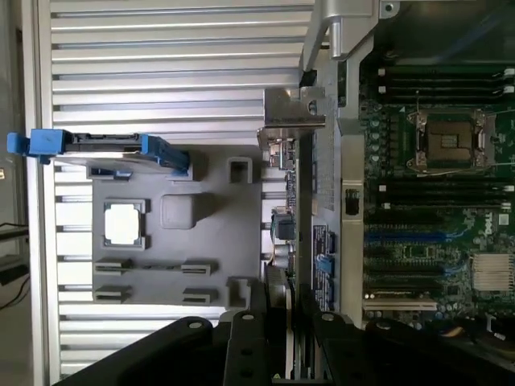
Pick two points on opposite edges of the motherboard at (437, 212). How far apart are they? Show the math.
True span ≈ 31.4 cm
Edge pixels: (437, 67), (437, 332)
Span in the image = 332 - 67 = 265 px
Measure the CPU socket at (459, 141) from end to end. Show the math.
True span ≈ 8.7 cm
Edge pixels: (415, 141), (489, 141)
Span in the image = 489 - 415 = 74 px
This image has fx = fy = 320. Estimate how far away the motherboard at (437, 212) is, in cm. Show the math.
Depth = focal length · true span / span in the image = 320 · 31.4 / 265 = 37.9 cm
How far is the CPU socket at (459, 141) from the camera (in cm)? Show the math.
Depth = focal length · true span / span in the image = 320 · 8.7 / 74 = 37.6 cm
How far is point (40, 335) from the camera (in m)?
0.421
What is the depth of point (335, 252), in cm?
25.3
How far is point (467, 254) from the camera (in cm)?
38.2
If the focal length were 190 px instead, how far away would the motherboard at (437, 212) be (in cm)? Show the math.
Depth = focal length · true span / span in the image = 190 · 31.4 / 265 = 22.5 cm
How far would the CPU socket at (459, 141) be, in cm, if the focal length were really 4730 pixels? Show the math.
Depth = focal length · true span / span in the image = 4730 · 8.7 / 74 = 556.1 cm
